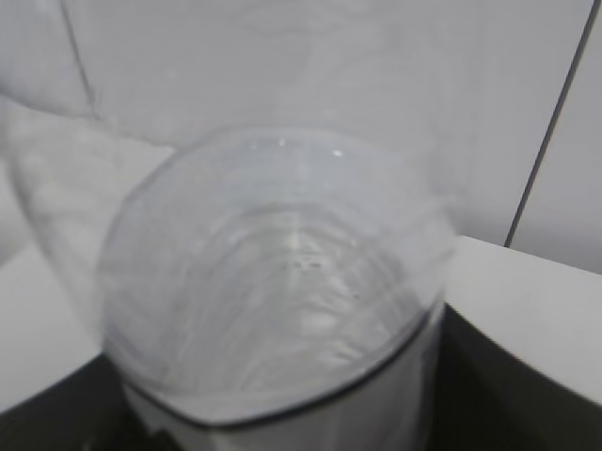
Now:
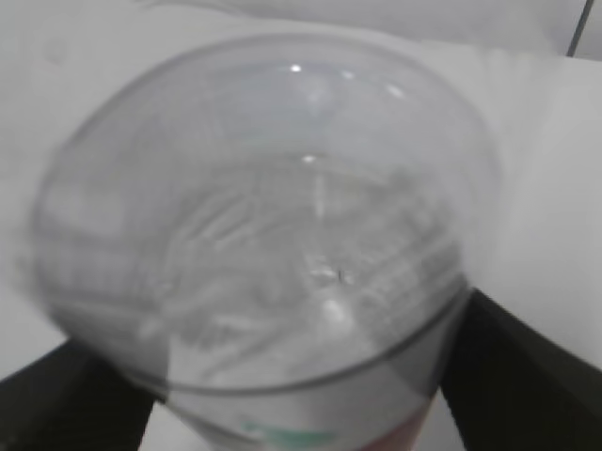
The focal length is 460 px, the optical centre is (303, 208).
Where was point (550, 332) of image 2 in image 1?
out of view
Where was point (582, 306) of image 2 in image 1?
out of view
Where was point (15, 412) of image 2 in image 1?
on the gripper
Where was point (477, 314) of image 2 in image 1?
on the gripper
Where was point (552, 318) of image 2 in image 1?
out of view
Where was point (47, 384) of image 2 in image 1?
on the gripper
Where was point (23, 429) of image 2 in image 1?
on the gripper
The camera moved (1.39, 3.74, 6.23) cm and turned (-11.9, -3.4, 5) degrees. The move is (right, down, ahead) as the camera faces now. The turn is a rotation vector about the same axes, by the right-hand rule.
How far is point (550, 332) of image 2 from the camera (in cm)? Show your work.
Same point in image 1: out of view, so can't triangulate
Depth ≈ 17.4 cm
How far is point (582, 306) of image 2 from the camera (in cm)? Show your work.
Same point in image 1: out of view, so can't triangulate
Depth ≈ 17.8 cm
